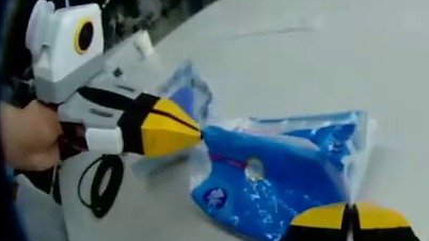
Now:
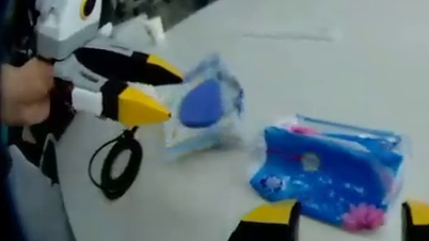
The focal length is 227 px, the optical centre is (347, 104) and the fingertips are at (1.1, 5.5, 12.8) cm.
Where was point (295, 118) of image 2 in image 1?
[247, 121]
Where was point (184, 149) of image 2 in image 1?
[156, 163]
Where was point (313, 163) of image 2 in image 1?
[256, 169]
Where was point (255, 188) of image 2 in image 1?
[198, 204]
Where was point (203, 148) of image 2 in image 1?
[172, 160]
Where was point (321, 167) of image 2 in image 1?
[266, 173]
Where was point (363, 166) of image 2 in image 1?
[312, 166]
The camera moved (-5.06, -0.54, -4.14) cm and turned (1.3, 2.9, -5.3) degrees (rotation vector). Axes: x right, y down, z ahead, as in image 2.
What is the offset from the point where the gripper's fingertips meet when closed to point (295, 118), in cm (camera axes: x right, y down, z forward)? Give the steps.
Same point in image 1: (247, 121)
Lens distortion: small
Without the rotation = (247, 121) rotated by (-1.3, -2.9, 5.3) degrees = (231, 117)
Shift in x = 231 − 295 = -64 px
Pixels from centre = 231 − 347 = -116 px
Depth = (focal length × move right − pixels from centre × move ahead) / shift = (227 × (-5.06) − (-116) × (-4.14)) / (-64) = (-1148.62 − 480.24) / (-64) = -1628.86 / (-64) = 25.5 cm
Right of the camera ≈ -6.1 cm
Down from the camera ≈ 1.7 cm
From the fingertips = (right, down, depth) − fingertips = (-6.1, 1.7, 25.5) − (1.1, 5.5, 12.8) = (-7.2, -3.8, 12.7) cm
Between the fingers? no
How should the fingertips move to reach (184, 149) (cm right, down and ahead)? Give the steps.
Same point in image 1: (156, 163)
Lens distortion: too large to triangulate
Depth by eye ≈ 21.5 cm
Right of the camera ≈ -19.6 cm
Down from the camera ≈ 5.4 cm
From the fingertips = (right, down, depth) − fingertips = (-19.6, 5.4, 21.5) − (1.1, 5.5, 12.8) = (-20.7, -0.1, 8.7) cm
Between the fingers? no
